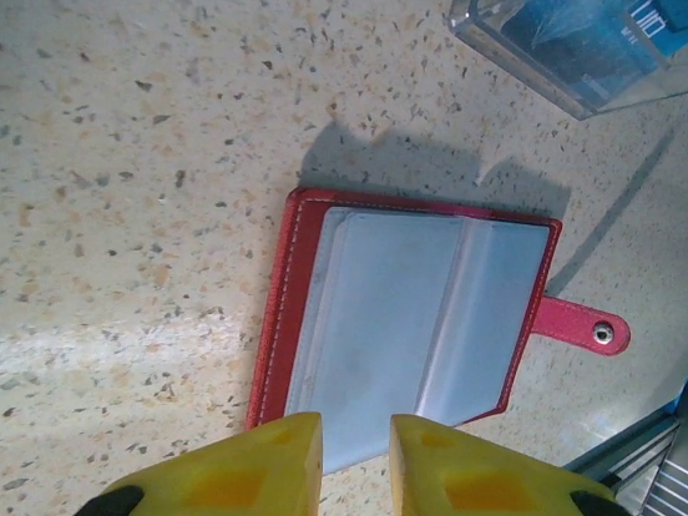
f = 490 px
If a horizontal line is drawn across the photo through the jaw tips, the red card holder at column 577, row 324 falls above it.
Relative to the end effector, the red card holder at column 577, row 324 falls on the right.
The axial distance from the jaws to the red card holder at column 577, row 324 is 14.3 centimeters.
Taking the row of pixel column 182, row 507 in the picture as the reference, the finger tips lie above it.
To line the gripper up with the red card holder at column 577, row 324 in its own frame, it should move 11.5 centimeters to the right and 7.0 centimeters down.
